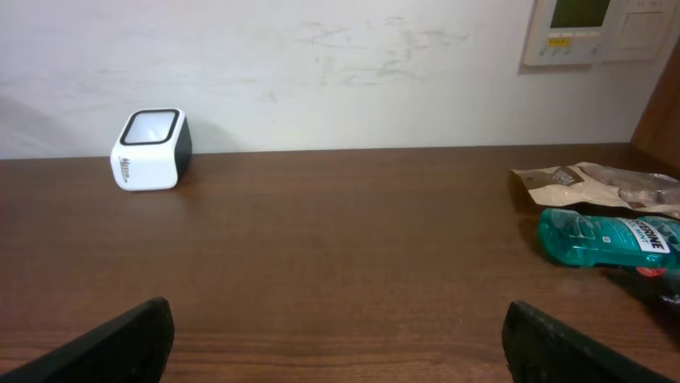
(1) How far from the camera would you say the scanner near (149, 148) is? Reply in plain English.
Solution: From the lens, the scanner near (149, 148) is about 48.8 cm away.
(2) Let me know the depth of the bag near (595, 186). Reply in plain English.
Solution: The camera's distance to the bag near (595, 186) comes out to 42.4 cm.
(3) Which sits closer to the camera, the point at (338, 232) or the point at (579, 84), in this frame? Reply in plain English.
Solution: Of the point at (338, 232) and the point at (579, 84), the camera is closer to the point at (338, 232).
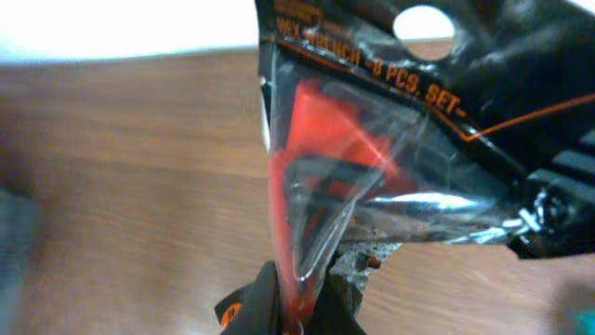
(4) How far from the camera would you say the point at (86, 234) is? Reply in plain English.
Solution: From the lens, the point at (86, 234) is about 39.8 cm away.
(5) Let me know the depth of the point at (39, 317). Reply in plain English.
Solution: The camera's distance to the point at (39, 317) comes out to 39.6 cm.
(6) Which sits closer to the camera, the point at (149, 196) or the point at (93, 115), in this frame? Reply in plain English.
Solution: Of the point at (149, 196) and the point at (93, 115), the camera is closer to the point at (149, 196).
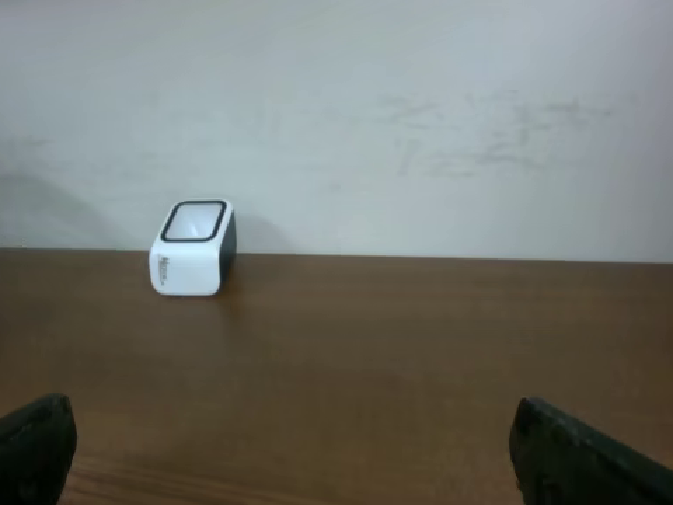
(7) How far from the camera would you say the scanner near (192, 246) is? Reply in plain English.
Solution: From the lens, the scanner near (192, 246) is about 53.6 cm away.
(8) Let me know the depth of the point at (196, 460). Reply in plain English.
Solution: The camera's distance to the point at (196, 460) comes out to 32.5 cm.
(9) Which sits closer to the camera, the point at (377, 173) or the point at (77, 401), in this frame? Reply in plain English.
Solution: Of the point at (377, 173) and the point at (77, 401), the camera is closer to the point at (77, 401).
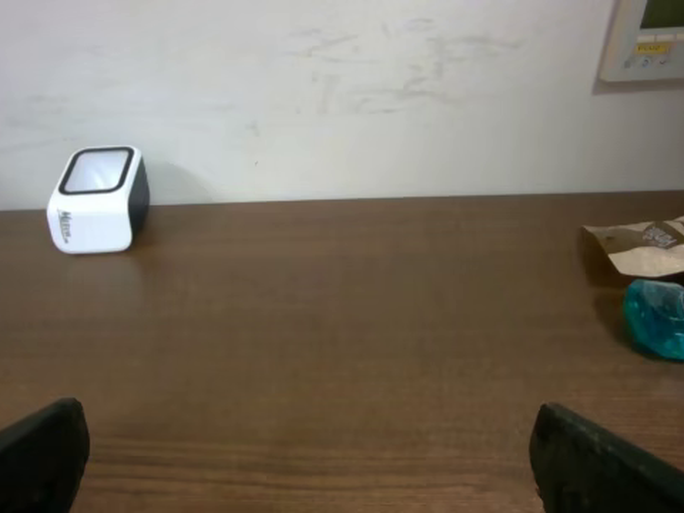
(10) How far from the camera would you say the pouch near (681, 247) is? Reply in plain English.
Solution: From the lens, the pouch near (681, 247) is about 42.8 cm away.
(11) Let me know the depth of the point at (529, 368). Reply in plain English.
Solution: The camera's distance to the point at (529, 368) comes out to 35.0 cm.
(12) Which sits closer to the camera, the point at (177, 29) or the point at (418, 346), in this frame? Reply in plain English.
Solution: Of the point at (177, 29) and the point at (418, 346), the camera is closer to the point at (418, 346).
